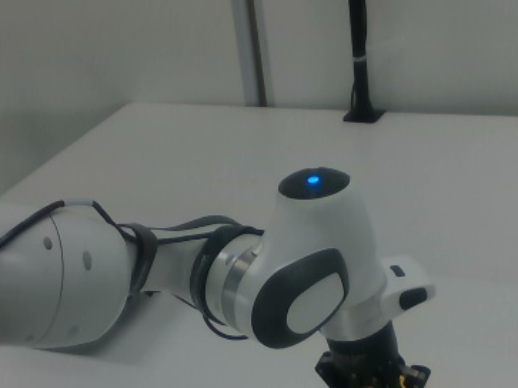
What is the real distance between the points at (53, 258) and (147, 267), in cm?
20.3
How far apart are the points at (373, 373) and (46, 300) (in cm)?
45.3
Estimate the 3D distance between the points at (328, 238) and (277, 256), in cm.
5.4
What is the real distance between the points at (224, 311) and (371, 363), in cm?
19.5
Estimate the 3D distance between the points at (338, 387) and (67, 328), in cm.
45.4
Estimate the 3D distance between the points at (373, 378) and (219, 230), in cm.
25.1
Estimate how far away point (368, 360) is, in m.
0.924
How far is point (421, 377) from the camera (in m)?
0.948
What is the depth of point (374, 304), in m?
0.877
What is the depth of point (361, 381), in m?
0.988
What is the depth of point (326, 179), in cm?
81.6
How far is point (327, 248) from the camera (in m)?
0.810
